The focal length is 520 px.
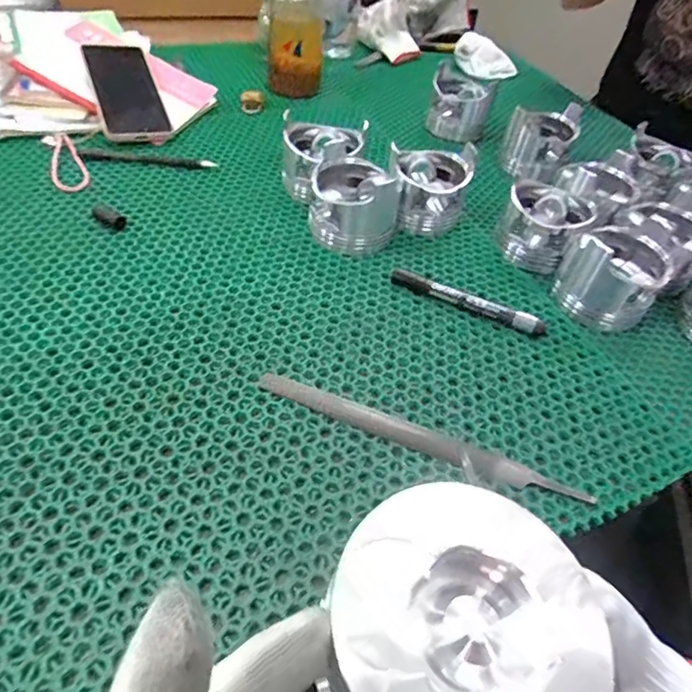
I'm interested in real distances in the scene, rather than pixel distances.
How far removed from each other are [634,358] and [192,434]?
37.6cm

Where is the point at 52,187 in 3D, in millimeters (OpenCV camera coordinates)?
(-304, -164, 539)

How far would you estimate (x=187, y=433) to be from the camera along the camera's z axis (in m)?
0.361

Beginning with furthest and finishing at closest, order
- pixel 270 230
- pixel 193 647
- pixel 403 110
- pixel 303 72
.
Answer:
pixel 403 110 > pixel 303 72 > pixel 270 230 > pixel 193 647

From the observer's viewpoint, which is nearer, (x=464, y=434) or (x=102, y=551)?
(x=102, y=551)

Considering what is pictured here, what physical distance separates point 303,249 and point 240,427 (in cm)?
21.3

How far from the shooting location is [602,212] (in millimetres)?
556

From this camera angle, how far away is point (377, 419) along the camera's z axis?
0.379 meters

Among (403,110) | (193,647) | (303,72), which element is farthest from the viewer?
(403,110)

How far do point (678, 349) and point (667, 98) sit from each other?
27.01 inches

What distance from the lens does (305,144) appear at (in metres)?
0.580

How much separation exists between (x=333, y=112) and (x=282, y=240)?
0.515 m

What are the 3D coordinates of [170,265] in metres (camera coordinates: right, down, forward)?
(-0.161, -0.074, 0.478)

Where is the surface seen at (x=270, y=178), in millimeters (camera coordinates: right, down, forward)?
(-87, -192, 598)

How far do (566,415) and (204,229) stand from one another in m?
0.373

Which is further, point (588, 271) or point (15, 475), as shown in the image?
point (588, 271)

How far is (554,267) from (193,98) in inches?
19.78

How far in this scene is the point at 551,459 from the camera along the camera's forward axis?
0.373 m

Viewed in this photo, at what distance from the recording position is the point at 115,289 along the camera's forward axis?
45.0cm

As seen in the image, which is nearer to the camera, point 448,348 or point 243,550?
point 243,550

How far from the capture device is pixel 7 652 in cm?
26.6

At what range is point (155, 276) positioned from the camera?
0.467m

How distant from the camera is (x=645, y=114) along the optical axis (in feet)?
3.345
